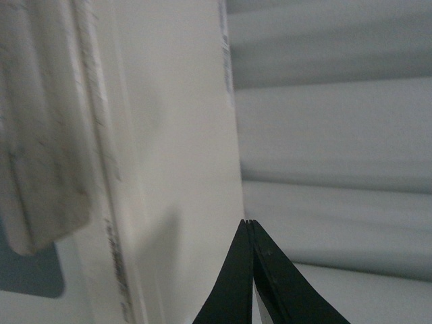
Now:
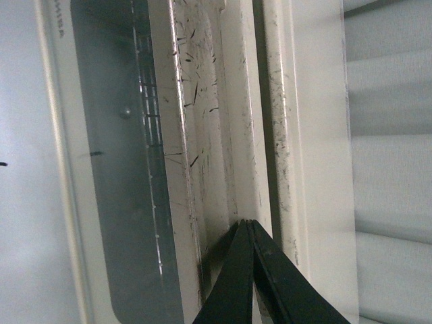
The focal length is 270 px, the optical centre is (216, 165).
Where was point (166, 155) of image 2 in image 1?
moved
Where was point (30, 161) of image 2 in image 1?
out of view
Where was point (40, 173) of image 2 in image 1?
out of view
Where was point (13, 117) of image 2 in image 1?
out of view
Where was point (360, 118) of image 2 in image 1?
[246, 72]
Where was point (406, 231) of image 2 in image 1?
[286, 176]
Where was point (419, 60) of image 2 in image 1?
[289, 13]
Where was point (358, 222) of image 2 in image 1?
[246, 171]
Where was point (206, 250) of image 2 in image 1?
moved
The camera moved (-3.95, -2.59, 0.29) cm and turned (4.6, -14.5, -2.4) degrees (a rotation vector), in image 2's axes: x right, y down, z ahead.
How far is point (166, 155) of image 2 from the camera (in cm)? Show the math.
Match in image 1: it moved, so can't triangulate
Depth ≈ 8.8 cm
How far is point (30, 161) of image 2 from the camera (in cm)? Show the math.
Match in image 1: out of view, so can't triangulate
Depth ≈ 21.3 cm
